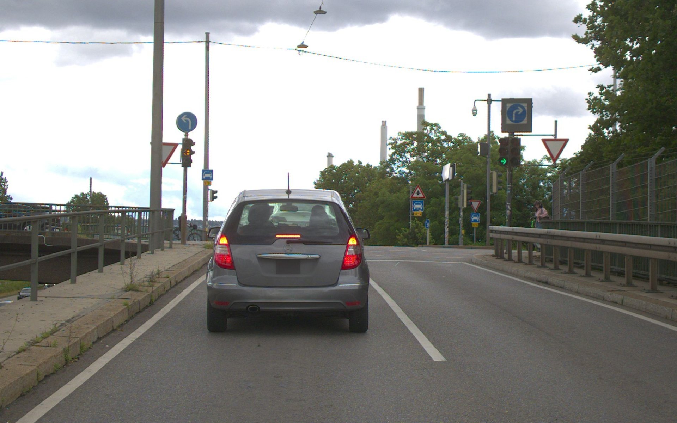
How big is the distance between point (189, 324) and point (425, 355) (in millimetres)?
3556

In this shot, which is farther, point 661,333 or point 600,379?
point 661,333

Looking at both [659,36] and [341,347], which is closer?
[341,347]

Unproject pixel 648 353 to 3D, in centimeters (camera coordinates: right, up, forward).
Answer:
(305, -142, 1180)

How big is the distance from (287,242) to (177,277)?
656cm

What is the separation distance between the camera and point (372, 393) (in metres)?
9.22

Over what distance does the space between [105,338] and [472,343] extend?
368 cm

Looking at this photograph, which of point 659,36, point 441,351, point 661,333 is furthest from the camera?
point 659,36

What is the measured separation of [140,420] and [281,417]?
0.95 m

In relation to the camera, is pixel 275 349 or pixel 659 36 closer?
pixel 275 349

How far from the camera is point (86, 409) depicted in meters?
8.31

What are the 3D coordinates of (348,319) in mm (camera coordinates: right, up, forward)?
(127, -1168, 12703)

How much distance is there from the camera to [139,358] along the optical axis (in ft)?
35.8

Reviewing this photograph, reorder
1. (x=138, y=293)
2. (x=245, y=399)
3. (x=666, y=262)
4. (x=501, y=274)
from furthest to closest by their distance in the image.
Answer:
(x=501, y=274), (x=666, y=262), (x=138, y=293), (x=245, y=399)

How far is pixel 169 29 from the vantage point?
31.8 metres

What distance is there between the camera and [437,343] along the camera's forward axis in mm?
12311

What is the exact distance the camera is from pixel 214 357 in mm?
11144

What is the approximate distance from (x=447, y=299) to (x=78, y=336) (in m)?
7.77

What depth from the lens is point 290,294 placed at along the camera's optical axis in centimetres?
1227

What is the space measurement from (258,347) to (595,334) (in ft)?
12.9

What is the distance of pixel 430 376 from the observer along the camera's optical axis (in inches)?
394

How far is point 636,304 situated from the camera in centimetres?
1666

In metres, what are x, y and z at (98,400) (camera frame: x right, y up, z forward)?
(-1.72, -1.39, 8.73)
